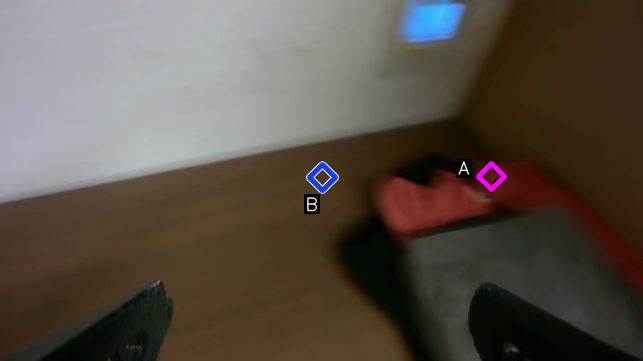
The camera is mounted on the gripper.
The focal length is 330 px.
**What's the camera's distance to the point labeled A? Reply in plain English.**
About 20.9 in from the camera.

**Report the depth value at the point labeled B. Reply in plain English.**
22.9 in from the camera.

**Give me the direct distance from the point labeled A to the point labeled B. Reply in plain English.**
It comes to 11.1 in.

